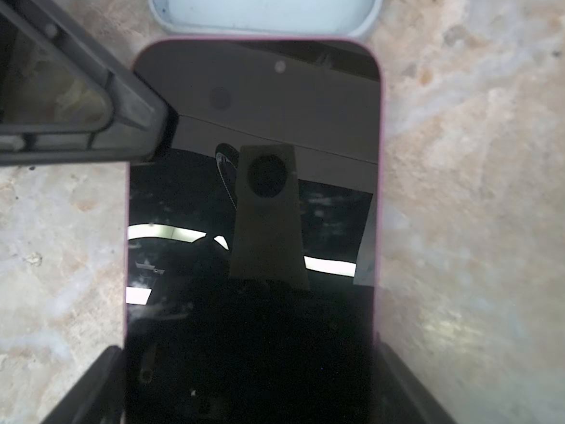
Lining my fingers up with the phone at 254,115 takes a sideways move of 0.4cm right.
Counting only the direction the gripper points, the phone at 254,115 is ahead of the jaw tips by 3.4cm.
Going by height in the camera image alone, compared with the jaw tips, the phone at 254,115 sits higher.
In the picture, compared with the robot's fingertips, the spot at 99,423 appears lower.
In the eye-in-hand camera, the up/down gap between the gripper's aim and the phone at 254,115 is 6.0cm up.
